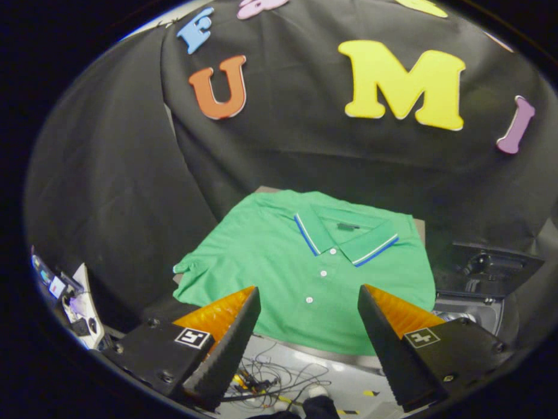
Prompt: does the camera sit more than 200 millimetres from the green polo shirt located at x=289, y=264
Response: yes

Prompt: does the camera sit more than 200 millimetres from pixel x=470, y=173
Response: yes

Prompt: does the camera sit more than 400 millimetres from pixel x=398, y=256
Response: no

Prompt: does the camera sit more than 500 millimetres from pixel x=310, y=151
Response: yes

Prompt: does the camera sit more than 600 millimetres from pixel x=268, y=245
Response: no

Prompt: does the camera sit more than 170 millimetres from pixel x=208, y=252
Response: yes

